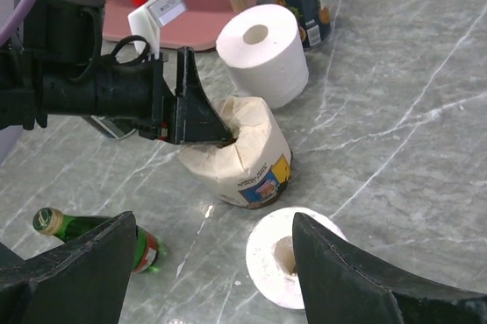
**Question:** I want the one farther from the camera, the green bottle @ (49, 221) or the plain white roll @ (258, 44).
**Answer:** plain white roll

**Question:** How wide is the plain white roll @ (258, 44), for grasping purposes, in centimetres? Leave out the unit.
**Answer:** 10

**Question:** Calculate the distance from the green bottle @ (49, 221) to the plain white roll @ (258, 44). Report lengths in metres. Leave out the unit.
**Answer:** 0.33

